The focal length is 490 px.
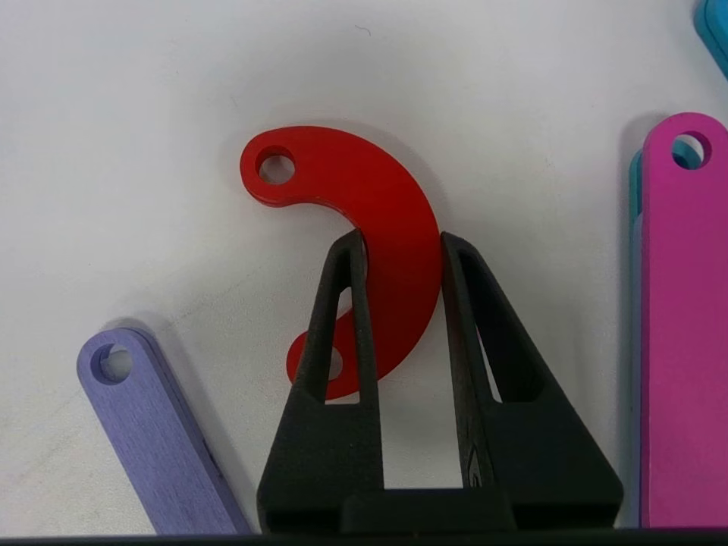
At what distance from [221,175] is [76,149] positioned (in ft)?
0.133

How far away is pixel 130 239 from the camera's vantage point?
129mm

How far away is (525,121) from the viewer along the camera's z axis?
0.128 metres

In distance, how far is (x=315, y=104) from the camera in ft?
0.426

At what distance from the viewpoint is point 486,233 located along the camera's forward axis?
0.415 ft

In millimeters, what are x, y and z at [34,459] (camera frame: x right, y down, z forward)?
(-86, 49, 127)

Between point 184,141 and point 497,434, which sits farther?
point 184,141

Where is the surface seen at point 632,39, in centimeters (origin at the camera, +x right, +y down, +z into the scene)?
(7.2, -6.2, 12.8)

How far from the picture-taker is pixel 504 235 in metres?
0.126

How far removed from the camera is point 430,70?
0.129m

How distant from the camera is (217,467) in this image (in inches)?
4.95

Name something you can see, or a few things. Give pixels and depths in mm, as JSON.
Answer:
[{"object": "red C-curve", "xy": [374, 183], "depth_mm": 117}, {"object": "pink bar", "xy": [688, 325], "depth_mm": 113}, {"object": "short purple bar", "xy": [152, 447], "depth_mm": 120}]

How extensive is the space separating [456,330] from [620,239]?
5.7 cm

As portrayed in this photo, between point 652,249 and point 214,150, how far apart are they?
112mm

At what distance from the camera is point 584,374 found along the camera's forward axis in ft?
0.406

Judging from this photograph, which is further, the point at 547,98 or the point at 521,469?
the point at 547,98

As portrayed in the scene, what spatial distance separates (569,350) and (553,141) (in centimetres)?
5.4
